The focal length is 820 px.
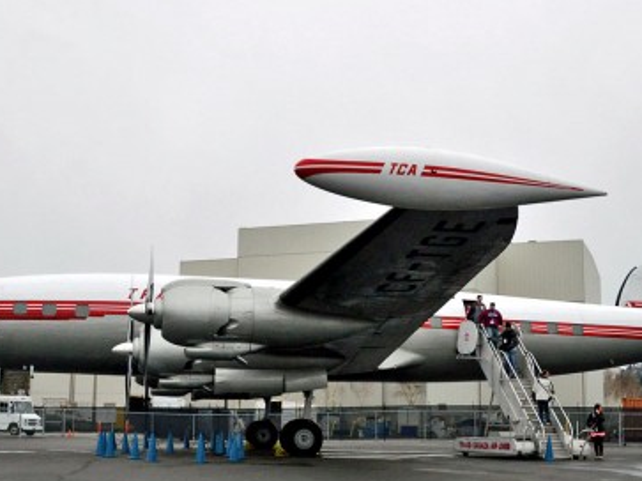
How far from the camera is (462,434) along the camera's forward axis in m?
40.0

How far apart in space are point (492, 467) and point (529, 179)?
8.17 m

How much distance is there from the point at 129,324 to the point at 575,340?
13.0m

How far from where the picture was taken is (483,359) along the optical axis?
22.1m

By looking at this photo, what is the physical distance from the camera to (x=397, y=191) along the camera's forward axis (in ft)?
34.7

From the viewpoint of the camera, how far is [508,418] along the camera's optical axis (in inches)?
822

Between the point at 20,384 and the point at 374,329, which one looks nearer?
the point at 374,329

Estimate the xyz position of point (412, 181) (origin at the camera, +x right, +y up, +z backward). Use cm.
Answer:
(119, 76, -1061)

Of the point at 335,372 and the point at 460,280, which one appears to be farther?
the point at 335,372

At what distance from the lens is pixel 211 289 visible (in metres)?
16.6

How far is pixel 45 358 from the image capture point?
20.9m

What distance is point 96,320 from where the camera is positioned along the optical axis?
811 inches

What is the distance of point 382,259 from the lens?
49.3ft

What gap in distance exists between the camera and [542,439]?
65.7ft

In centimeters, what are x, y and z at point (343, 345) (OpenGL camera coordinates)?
(53, -242, -1873)

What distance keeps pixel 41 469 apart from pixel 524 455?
11.6m

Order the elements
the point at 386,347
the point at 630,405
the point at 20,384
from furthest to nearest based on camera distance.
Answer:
the point at 20,384
the point at 630,405
the point at 386,347

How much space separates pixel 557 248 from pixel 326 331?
117 ft

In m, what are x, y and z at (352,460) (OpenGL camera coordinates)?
(0.73, -5.03, -18.46)

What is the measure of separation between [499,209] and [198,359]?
338 inches

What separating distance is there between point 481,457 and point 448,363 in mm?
2929

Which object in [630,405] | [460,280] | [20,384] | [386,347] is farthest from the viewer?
[20,384]

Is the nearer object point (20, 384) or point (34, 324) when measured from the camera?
point (34, 324)
